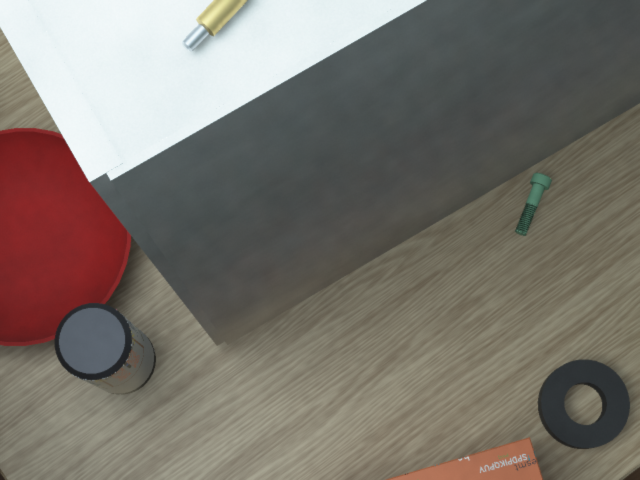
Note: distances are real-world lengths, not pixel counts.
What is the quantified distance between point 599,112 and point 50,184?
0.43 m

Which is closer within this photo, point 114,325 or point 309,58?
point 309,58

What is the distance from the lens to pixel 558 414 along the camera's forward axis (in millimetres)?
1048

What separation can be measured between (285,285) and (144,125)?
0.45 meters

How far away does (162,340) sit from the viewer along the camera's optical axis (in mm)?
1082

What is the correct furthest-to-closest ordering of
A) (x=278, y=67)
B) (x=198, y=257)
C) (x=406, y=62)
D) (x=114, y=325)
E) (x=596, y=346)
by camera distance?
(x=596, y=346) > (x=114, y=325) > (x=198, y=257) > (x=406, y=62) > (x=278, y=67)

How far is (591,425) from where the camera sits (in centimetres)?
104.6

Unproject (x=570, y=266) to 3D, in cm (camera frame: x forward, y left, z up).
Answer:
(108.8, -19.5, -2.1)

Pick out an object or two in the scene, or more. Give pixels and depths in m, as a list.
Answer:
- bolt (532, 201): 1.086 m

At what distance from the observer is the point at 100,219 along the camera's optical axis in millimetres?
1090

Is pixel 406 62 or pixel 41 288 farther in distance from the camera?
pixel 41 288

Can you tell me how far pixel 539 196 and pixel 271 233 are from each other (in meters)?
0.36

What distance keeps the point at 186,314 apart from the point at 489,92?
1.318 feet

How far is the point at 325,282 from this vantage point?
106.4 centimetres

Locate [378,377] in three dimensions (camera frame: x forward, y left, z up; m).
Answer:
(1.074, -0.045, -0.106)

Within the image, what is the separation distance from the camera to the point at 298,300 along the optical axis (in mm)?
1072

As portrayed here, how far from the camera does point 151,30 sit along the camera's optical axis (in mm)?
544

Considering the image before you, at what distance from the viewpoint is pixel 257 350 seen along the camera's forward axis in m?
1.08
